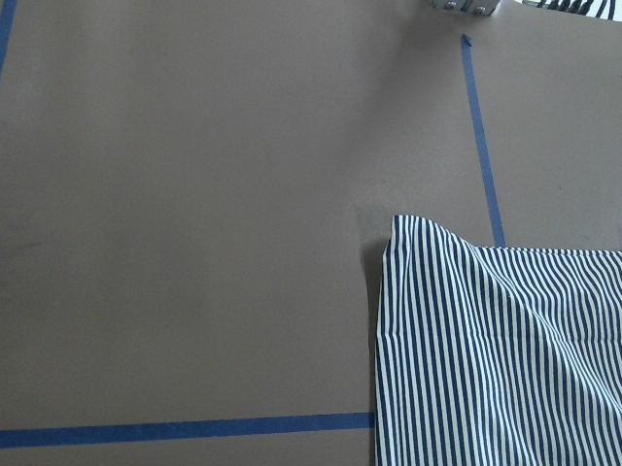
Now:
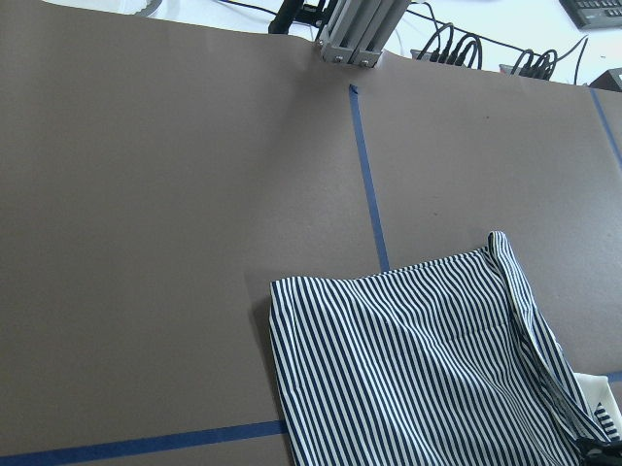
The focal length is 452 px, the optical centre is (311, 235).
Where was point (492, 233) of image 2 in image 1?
out of view
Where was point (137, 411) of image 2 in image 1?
[228, 389]
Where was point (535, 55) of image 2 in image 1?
out of view
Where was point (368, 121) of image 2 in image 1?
[483, 78]
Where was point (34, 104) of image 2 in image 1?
[124, 51]
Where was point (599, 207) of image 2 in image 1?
out of view
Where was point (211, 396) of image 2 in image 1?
[306, 379]
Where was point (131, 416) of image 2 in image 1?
[222, 393]
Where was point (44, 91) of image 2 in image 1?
[134, 37]
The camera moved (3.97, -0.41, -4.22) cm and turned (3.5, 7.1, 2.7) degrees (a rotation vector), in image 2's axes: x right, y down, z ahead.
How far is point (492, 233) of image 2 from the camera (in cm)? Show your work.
Same point in image 1: out of view, so can't triangulate
Depth by eye ~ 47.5 cm
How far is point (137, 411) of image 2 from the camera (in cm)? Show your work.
Same point in image 1: (228, 389)
Lens distortion: small
Without the rotation = (228, 389) rotated by (-3.5, -7.1, -2.7) degrees = (174, 431)
Parallax in x = 174 - 137 = 37 px
Pixels from centre = 174 - 311 = -137 px
Depth = (focal length * move right - pixels from centre * move ahead) / parallax = (452 * 3.97 - (-137) * (-4.22)) / 37 = (1794.44 - 578.14) / 37 = 1216.3 / 37 = 32.9 cm
